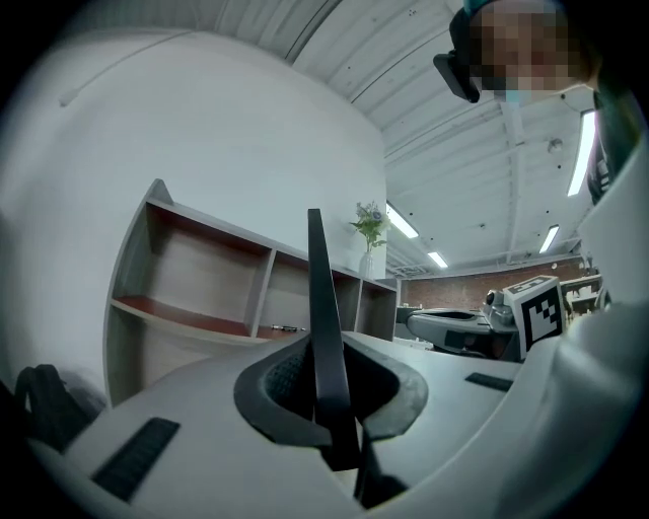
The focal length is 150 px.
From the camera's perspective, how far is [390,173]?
1.931 m

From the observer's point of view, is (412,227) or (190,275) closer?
(190,275)

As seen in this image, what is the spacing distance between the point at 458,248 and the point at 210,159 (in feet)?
16.257

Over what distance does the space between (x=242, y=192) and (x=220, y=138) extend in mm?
256

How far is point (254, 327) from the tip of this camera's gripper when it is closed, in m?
0.274

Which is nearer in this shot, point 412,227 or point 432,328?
point 432,328

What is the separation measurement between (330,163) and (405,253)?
4.187 metres

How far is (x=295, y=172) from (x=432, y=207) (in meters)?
2.712

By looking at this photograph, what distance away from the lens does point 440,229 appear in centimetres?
284.8

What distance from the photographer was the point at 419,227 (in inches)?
118.12

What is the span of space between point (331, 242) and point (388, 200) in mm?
2306

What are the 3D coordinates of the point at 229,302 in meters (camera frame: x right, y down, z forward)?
(-0.267, 0.127, 0.385)

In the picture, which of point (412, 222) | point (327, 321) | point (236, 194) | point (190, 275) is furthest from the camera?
point (412, 222)

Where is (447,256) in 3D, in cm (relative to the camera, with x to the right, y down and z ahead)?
(376.6, -2.8, 394.0)

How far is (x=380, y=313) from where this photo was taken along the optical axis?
682 millimetres

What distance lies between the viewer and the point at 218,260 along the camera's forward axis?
38.5 cm

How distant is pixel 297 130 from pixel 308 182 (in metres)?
0.327

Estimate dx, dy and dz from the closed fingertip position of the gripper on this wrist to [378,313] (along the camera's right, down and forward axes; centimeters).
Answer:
(25.3, 21.5, 57.7)

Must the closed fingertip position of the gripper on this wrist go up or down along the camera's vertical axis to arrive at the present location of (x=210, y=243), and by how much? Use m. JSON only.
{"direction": "up", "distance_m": 0.093}

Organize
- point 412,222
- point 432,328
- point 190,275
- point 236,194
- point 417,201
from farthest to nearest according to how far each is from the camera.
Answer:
point 412,222 → point 417,201 → point 236,194 → point 190,275 → point 432,328

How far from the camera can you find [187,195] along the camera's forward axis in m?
0.358

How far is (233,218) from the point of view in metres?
0.442

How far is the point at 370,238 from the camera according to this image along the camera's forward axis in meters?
0.626

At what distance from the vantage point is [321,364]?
7.4 cm

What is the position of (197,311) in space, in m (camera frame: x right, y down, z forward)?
(-0.341, 0.145, 0.331)

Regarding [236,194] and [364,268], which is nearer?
[236,194]

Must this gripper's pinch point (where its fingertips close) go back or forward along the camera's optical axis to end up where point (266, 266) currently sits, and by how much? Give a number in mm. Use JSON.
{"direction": "forward", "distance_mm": 248}
